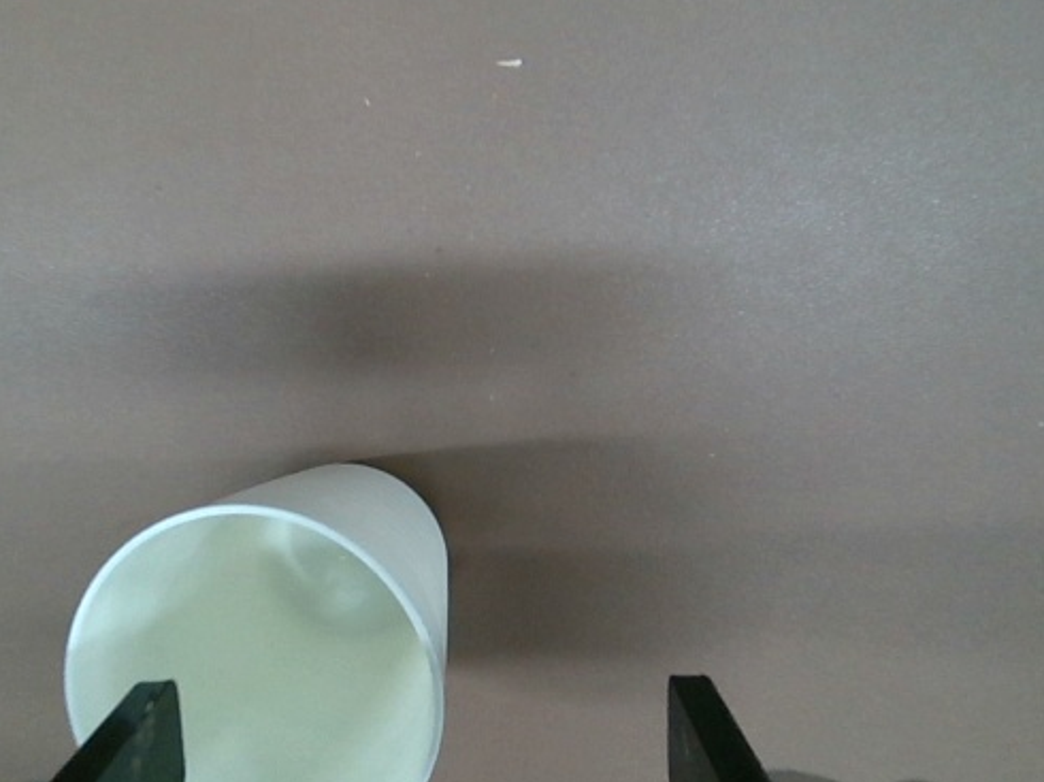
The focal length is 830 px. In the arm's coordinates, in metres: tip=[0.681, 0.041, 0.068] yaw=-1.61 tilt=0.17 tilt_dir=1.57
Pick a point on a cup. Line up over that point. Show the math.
Cup: at (290, 599)
Where the gripper would land: (423, 689)
Offset right in the image ≈ -0.055 m
Offset up in the image ≈ -0.010 m, after correcting for the viewing angle (in raw pixels, the point is above the landing spot)
Image right, in the arm's axes = (cos(yaw), sin(yaw)) = (cos(-1.61), sin(-1.61)) = (-0.039, -0.999)
Image up, in the arm's axes = (-sin(yaw), cos(yaw)) = (0.999, -0.039)
Move = offset right × image right + offset up × image up = -0.055 × (-0.039, -0.999) + (-0.010) × (0.999, -0.039) = (-0.008, 0.055) m
Target = tip + move = (0.681, 0.041) + (-0.008, 0.055) = (0.673, 0.096) m
Length of the move = √((-0.008)² + 0.055²) = 0.056 m
Lined up before the move (within 0.02 m)? 0.056 ≥ 0.02, so no
